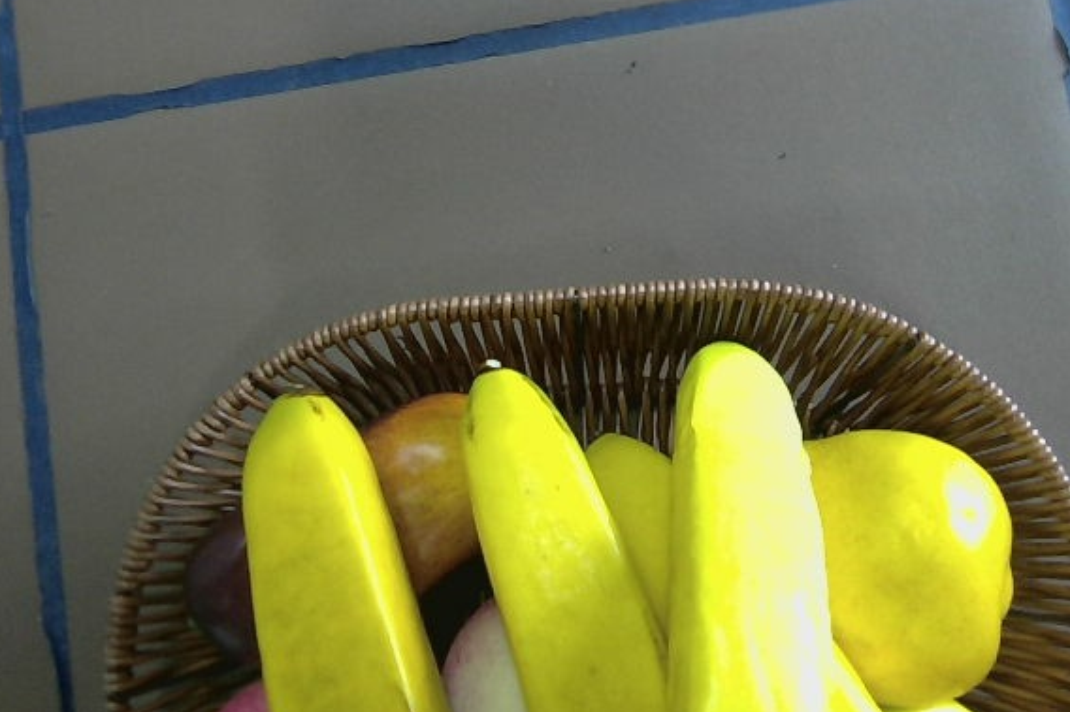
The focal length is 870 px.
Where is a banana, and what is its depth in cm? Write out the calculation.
Location: (347, 656)
Endpoints: (252, 589), (400, 550)
Apparent size = √((400 - 252)² + (589 - 550)²) = 153 px
Real size ≈ 3.9 cm
Distance = focal length · real size / apparent size = 870 · 3.9 / 153 = 22.2 cm
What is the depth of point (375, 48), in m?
0.334
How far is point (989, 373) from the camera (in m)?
0.311
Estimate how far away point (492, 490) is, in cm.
23.1
